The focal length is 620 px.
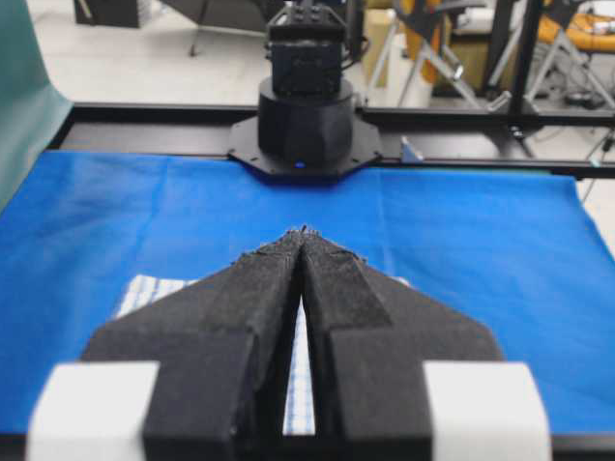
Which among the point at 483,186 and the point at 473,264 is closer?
the point at 473,264

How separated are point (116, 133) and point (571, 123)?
0.693m

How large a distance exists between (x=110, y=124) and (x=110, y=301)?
2.849 ft

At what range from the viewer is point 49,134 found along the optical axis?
0.855 metres

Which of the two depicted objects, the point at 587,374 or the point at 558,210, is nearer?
the point at 587,374

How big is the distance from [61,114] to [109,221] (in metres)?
0.299

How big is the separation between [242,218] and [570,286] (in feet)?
1.170

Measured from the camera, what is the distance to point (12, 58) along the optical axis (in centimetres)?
78.7

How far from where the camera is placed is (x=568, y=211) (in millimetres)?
750

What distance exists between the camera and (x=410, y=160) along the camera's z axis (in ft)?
2.764

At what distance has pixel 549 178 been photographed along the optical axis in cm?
79.9

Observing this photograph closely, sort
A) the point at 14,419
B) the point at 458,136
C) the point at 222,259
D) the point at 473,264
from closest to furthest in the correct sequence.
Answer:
the point at 14,419 → the point at 473,264 → the point at 222,259 → the point at 458,136

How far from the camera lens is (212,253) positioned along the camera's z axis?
25.50 inches

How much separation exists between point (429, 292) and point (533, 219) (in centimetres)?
21.0

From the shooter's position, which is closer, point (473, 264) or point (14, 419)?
point (14, 419)

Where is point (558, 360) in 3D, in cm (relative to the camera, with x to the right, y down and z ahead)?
(3.8, 1.9, 9.3)

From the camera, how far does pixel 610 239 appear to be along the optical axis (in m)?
0.700

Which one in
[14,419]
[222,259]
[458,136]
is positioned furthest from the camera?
[458,136]

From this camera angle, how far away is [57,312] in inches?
4.02

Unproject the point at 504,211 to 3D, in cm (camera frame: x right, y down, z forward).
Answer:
(23.7, -2.3, 74.6)

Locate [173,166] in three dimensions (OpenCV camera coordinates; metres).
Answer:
(-0.178, -0.085, 0.814)

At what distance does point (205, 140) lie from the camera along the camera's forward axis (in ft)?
2.919

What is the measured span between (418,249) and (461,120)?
380 millimetres
